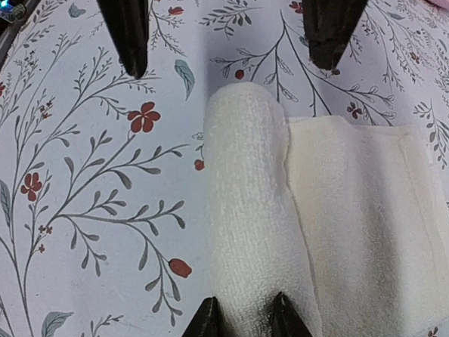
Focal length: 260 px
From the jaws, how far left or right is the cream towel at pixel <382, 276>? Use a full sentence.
The sideways correction needed to align the end effector with the cream towel at pixel <382, 276> is 3.0 inches right.
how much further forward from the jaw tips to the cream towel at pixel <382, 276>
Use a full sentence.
Counting only the direction the gripper points, the cream towel at pixel <382, 276> is ahead of the jaw tips by 0.9 inches.
